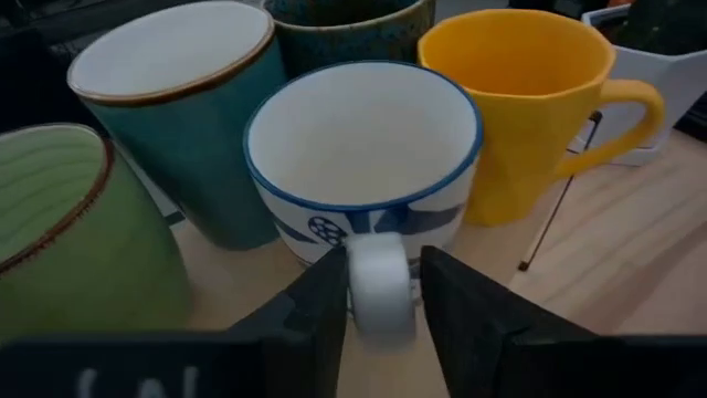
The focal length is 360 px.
* **lens-to-spot at pixel (x=392, y=241) distance:** 4.1 inches
* **viewer distance to the orange mug at (x=519, y=101):** 5.7 inches
* **depth reading for the spot at pixel (x=430, y=48):** 7.1 inches
* **the spot at pixel (x=486, y=19) distance from viewpoint:** 7.7 inches
* **the green mug at (x=66, y=243) distance from viewpoint:** 4.6 inches
* **d(the orange mug at (x=519, y=101), the green mug at (x=66, y=243)):** 6.8 inches
* **which farther the spot at pixel (x=533, y=187) or the spot at pixel (x=34, y=291):** the spot at pixel (x=533, y=187)
* **lens-to-spot at pixel (x=529, y=127) distance:** 6.1 inches
